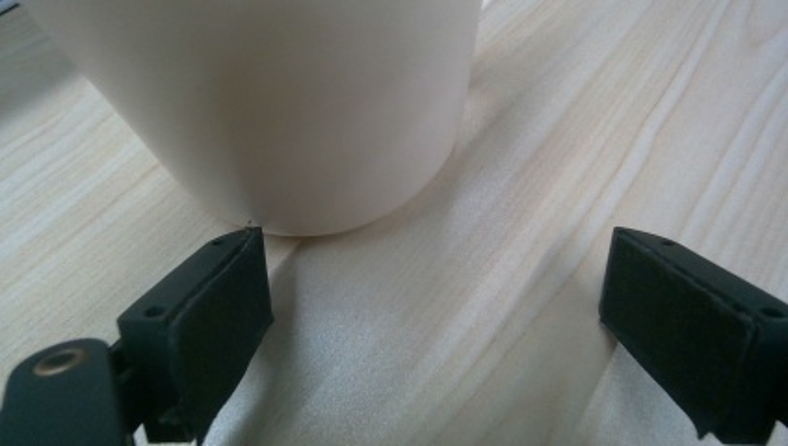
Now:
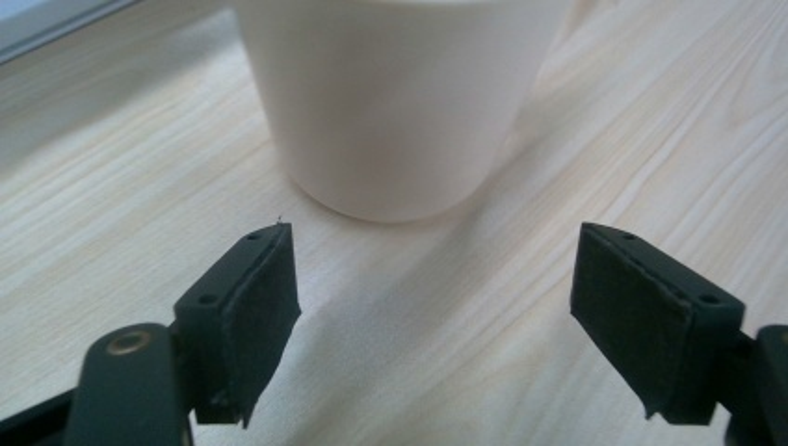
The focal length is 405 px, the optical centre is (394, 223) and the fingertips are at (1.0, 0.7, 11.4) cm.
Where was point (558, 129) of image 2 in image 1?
[537, 82]
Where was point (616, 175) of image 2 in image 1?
[619, 128]
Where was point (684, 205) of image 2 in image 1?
[715, 152]
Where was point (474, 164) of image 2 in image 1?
[431, 144]
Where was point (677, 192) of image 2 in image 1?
[702, 137]
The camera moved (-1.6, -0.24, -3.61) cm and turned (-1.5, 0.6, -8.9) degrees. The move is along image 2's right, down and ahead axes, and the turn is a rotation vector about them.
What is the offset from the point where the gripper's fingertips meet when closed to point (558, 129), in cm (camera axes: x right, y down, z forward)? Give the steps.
Same point in image 1: (537, 82)
Lens distortion: small
Corrected for the turn = (537, 82) rotated by (1.5, -0.6, 8.9) degrees = (554, 94)
Parallax in y = 94 - 129 = -35 px
Pixels from centre = 94 - 223 = -129 px
Depth = (focal length * move down - pixels from centre * move ahead) / parallax = (405 * (-0.24) - (-129) * (-3.61)) / (-35) = (-97.2 - 465.69) / (-35) = -562.89 / (-35) = 16.1 cm
Right of the camera = (x - centre x) * depth / focal length = (558 - 394) * 16.1 / 405 = 6.5 cm
Down from the camera = (y - centre y) * depth / focal length = (129 - 223) * 16.1 / 405 = -3.7 cm
From the fingertips = (right, down, depth) - fingertips = (6.5, -3.7, 16.1) - (1.0, 0.7, 11.4) = (5.5, -4.4, 4.7) cm
If I closed now, would that point be between the fingertips? no
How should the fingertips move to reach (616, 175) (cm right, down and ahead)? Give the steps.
Same point in image 1: (619, 128)
Lens distortion: small
Corrected for the turn = (619, 128) rotated by (1.5, -0.6, 8.9) degrees = (627, 153)
Parallax in y = 153 - 175 = -22 px
Pixels from centre = 153 - 223 = -70 px
Depth = (focal length * move down - pixels from centre * move ahead) / parallax = (405 * (-0.24) - (-70) * (-3.61)) / (-22) = (-97.2 - 252.7) / (-22) = -349.9 / (-22) = 15.9 cm
Right of the camera = (x - centre x) * depth / focal length = (616 - 394) * 15.9 / 405 = 8.7 cm
Down from the camera = (y - centre y) * depth / focal length = (175 - 223) * 15.9 / 405 = -1.9 cm
From the fingertips = (right, down, depth) - fingertips = (8.7, -1.9, 15.9) - (1.0, 0.7, 11.4) = (7.7, -2.6, 4.5) cm
If I closed now, would that point be between the fingertips? no
